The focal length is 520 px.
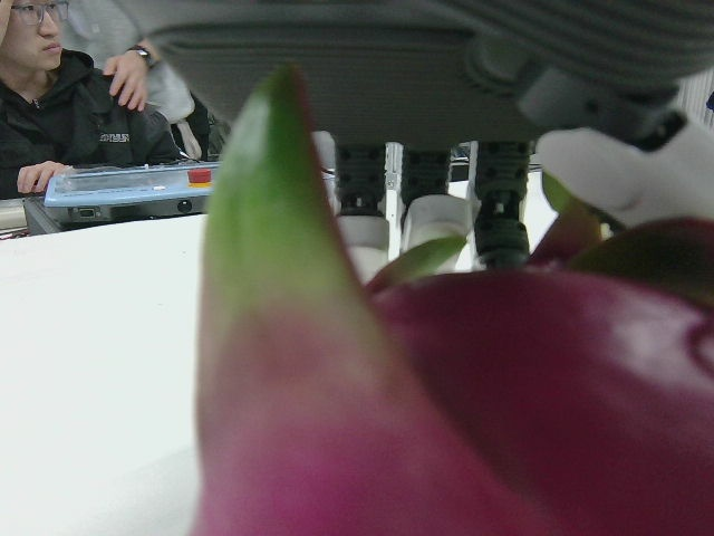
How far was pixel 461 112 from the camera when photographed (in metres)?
0.088

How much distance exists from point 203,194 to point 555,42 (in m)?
0.613

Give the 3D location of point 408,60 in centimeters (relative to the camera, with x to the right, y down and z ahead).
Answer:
(0.7, -3.0, 7.7)

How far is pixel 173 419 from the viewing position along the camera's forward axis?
0.745ft

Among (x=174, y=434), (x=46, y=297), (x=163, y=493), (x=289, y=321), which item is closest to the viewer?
(x=289, y=321)

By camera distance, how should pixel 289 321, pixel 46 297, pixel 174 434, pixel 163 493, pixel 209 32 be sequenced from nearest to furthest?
pixel 209 32, pixel 289 321, pixel 163 493, pixel 174 434, pixel 46 297

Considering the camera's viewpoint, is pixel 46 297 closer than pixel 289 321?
No

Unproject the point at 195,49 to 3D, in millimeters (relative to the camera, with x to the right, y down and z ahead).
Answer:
(-25, -33, 78)

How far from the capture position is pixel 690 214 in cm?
7.7

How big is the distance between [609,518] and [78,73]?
4.521ft

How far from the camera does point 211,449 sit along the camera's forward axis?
10.6 centimetres

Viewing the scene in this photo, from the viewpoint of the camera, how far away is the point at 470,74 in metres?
0.078

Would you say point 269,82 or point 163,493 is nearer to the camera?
point 269,82

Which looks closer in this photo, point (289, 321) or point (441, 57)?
point (441, 57)

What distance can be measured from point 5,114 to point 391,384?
4.323 feet

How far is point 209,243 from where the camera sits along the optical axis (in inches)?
4.25

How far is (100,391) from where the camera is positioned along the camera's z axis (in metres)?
0.246

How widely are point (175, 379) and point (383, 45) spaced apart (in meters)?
0.225

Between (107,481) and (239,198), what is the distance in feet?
0.485

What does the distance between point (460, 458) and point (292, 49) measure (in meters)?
0.070

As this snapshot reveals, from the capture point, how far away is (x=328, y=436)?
9.1cm

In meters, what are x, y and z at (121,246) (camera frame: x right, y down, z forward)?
(-0.216, -0.018, 0.467)

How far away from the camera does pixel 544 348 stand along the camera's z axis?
0.282 ft
